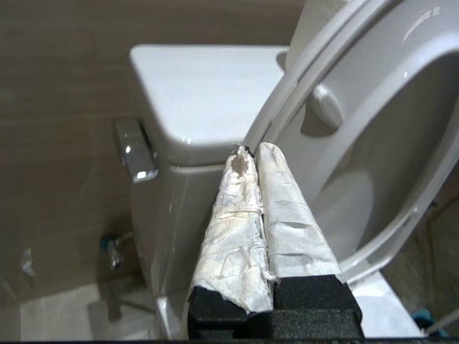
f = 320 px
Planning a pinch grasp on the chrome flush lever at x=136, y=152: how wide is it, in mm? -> Probably around 26 mm.
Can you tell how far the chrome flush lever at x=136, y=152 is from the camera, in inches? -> Looks like 11.5 in.
